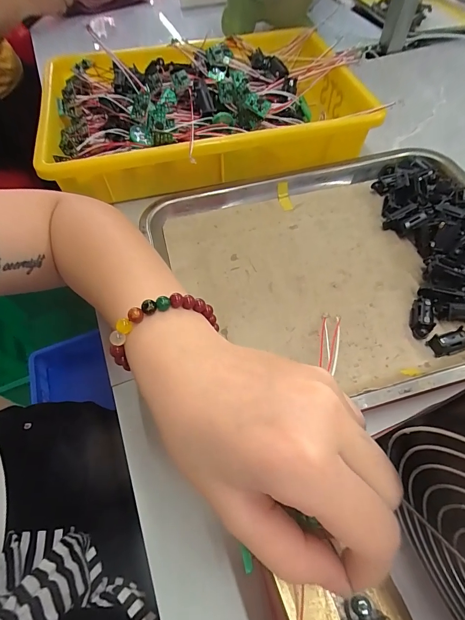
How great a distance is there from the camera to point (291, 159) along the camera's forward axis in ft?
1.263

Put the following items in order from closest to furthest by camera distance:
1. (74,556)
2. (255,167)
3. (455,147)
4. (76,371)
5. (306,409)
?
1. (306,409)
2. (74,556)
3. (255,167)
4. (455,147)
5. (76,371)

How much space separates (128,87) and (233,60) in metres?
0.131

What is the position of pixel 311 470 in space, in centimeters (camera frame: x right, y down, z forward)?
(2.5, 5.1, 10.9)

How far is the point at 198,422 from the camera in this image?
0.450 ft

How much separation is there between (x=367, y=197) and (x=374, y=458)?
33.0cm

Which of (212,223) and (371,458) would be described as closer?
(371,458)

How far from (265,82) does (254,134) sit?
0.114 m

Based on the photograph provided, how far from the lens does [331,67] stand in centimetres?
43.8

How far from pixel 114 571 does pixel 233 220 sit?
36.7 cm

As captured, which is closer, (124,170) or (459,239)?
(459,239)

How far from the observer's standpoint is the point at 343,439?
0.122 meters

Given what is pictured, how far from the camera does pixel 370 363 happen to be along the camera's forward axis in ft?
0.918

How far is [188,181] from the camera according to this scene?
1.235 ft

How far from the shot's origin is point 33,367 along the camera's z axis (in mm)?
748

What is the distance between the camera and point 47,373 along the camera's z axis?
2.483 ft

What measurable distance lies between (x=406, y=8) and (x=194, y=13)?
0.385 m

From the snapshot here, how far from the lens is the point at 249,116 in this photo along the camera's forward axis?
385 millimetres

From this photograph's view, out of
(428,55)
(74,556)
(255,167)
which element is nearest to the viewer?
(74,556)

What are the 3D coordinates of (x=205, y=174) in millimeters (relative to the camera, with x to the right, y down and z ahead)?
(-29, -147, 373)

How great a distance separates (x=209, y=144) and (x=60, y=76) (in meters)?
0.260

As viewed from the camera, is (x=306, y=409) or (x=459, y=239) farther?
(x=459, y=239)

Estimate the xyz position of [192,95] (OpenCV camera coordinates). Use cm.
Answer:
(-4.5, -24.0, 38.2)
